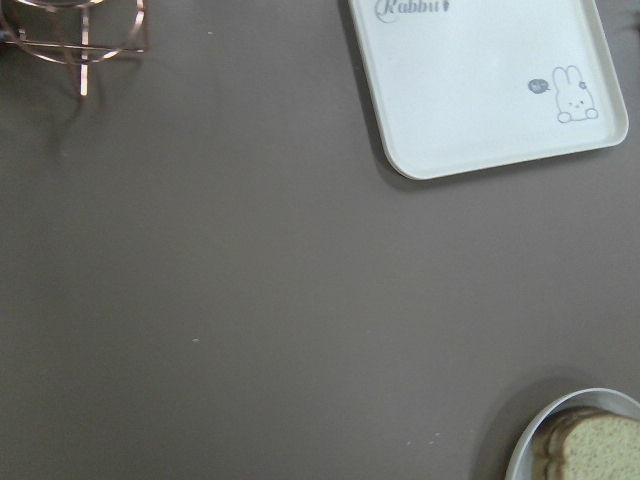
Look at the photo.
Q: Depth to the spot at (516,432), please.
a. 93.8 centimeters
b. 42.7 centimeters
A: b
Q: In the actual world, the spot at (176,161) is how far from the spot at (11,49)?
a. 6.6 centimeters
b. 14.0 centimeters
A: b
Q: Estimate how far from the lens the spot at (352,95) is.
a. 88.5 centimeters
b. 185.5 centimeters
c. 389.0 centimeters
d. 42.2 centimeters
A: d
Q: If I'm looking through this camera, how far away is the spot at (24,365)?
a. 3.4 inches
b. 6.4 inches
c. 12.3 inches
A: c
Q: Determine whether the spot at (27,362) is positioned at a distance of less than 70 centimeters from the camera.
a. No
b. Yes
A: b
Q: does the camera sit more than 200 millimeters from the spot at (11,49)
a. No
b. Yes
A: b
